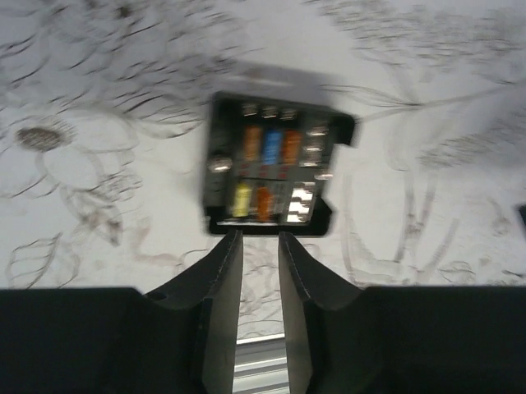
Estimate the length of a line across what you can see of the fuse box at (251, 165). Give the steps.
Actual span ≈ 8.3 cm
Edges: (204, 160), (331, 175)
Span in the image = √((331 − 204)² + (175 − 160)²) = 128 px
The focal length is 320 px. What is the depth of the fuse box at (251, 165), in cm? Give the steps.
Depth = focal length × actual span / span in the image = 320 × 8.3 / 128 = 20.8 cm
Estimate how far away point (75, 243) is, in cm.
21.6
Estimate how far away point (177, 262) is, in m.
0.242
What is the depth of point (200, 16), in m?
0.179
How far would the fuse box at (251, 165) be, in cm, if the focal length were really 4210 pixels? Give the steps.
Depth = focal length × actual span / span in the image = 4210 × 8.3 / 128 = 273.0 cm
